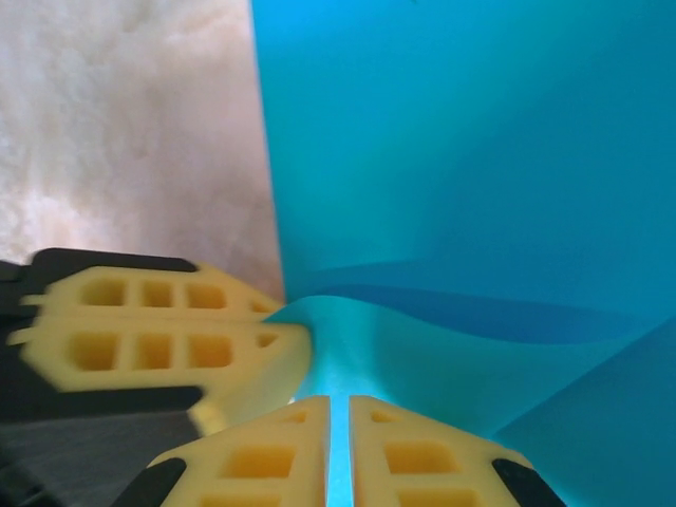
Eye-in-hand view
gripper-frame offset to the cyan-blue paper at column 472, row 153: right 3cm / up 6cm / forward 1cm
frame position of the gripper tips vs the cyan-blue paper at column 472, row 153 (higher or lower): lower
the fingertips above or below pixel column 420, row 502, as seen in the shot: above
